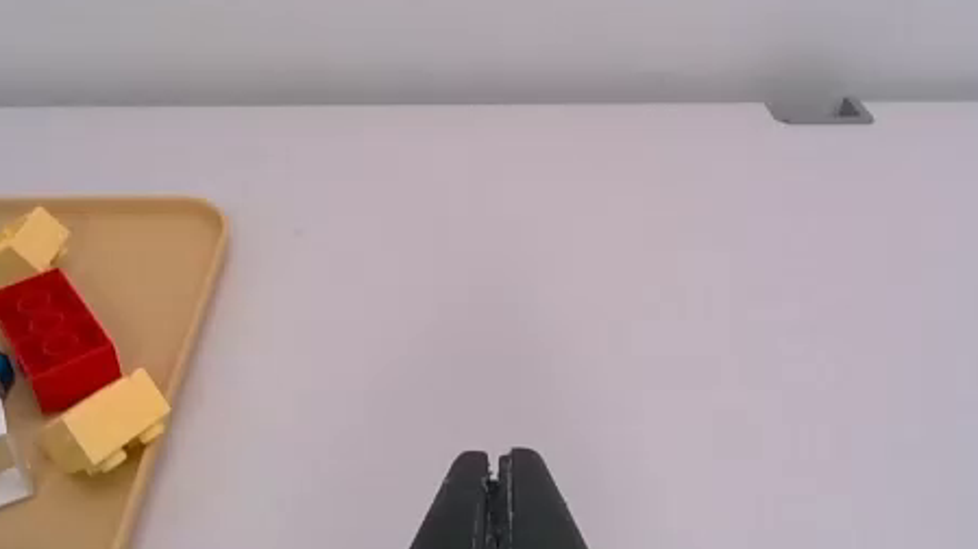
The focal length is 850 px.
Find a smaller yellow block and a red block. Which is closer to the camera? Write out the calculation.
Smaller yellow block: at (88, 441), depth ~ 28.6 cm
Red block: at (64, 354), depth ~ 33.1 cm
Depths: 28.6 < 33.1
Closer to the camera: smaller yellow block
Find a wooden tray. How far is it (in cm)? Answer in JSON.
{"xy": [142, 258], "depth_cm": 41.9}
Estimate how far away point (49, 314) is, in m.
0.350
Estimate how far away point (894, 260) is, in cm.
43.4
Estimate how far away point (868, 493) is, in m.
0.316
